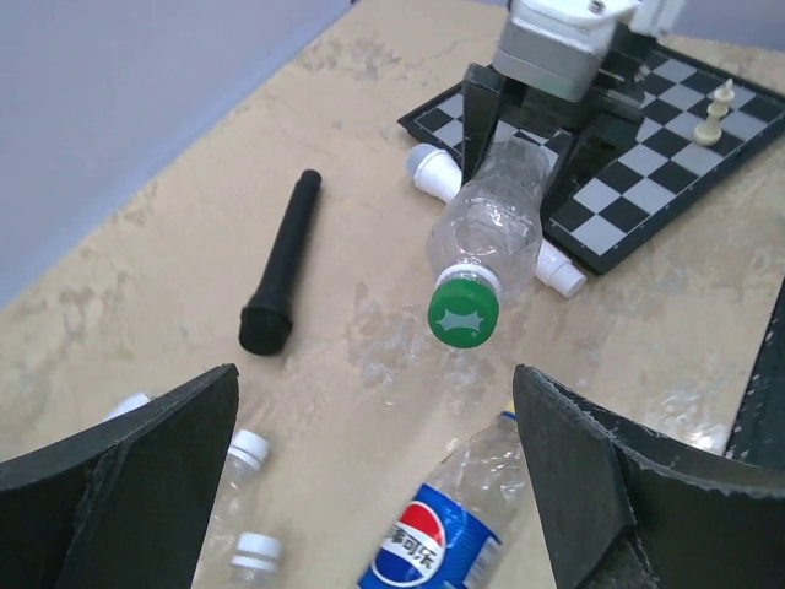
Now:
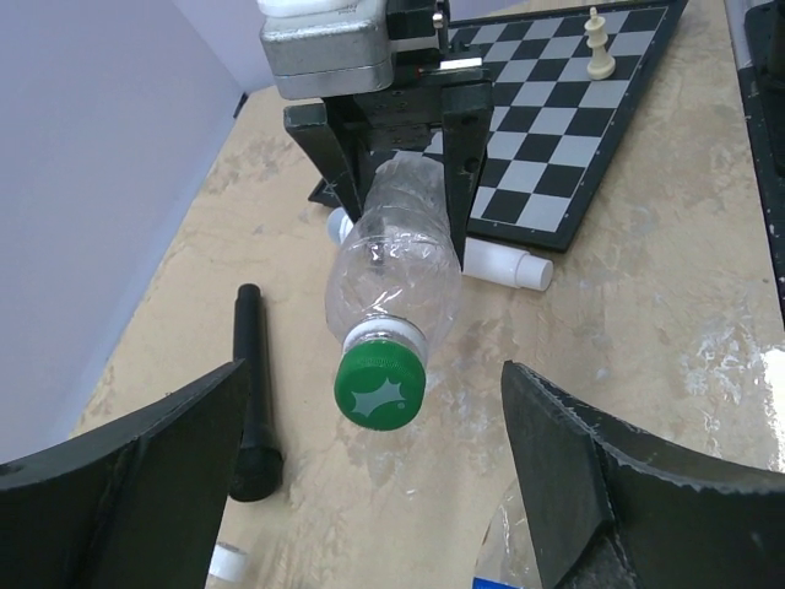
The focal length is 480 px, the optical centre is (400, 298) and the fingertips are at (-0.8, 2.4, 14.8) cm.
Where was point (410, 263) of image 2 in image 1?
[512, 234]
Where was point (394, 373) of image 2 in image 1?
[483, 310]
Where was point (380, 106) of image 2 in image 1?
[543, 98]
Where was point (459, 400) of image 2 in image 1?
[458, 352]
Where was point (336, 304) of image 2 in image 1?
[446, 239]
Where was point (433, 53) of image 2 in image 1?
[607, 80]
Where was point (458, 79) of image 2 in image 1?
[618, 112]
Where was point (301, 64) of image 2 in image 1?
[527, 53]
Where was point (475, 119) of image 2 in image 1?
[612, 148]
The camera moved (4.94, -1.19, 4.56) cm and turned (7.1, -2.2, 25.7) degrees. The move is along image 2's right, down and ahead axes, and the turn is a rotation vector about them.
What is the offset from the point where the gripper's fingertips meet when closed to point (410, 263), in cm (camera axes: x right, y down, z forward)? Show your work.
In image 1: (512, 234)
Lens distortion: small
With the camera's turn undone = (512, 234) rotated by (-7.1, 2.2, -25.7) degrees = (504, 246)
Parallax in x = 504 - 410 = 94 px
Pixels from centre = 504 - 400 = 104 px
Depth = (focal length * move right - pixels from centre * move ahead) / parallax = (480 * 4.94 - 104 * 4.56) / 94 = (2371.2 - 474.24) / 94 = 1896.96 / 94 = 20.2 cm
Right of the camera = (x - centre x) * depth / focal length = (410 - 400) * 20.2 / 480 = 0.4 cm
Down from the camera = (y - centre y) * depth / focal length = (263 - 298) * 20.2 / 480 = -1.5 cm
Offset = (right, down, depth) - fingertips = (0.4, -1.5, 20.2) - (-0.8, 2.4, 14.8) = (1.2, -3.9, 5.4) cm
Between the fingers? no
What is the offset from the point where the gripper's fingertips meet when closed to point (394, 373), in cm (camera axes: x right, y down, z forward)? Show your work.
In image 1: (483, 310)
Lens distortion: small
With the camera's turn undone = (483, 310) rotated by (-7.1, 2.2, -25.7) degrees = (512, 326)
Parallax in x = 512 - 394 = 118 px
Pixels from centre = 512 - 400 = 112 px
Depth = (focal length * move right - pixels from centre * move ahead) / parallax = (480 * 4.94 - 112 * 4.56) / 118 = (2371.2 - 510.72) / 118 = 1860.48 / 118 = 15.8 cm
Right of the camera = (x - centre x) * depth / focal length = (394 - 400) * 15.8 / 480 = -0.2 cm
Down from the camera = (y - centre y) * depth / focal length = (373 - 298) * 15.8 / 480 = 2.5 cm
Offset = (right, down, depth) - fingertips = (-0.2, 2.5, 15.8) - (-0.8, 2.4, 14.8) = (0.6, 0.1, 1.0) cm
Between the fingers? maybe
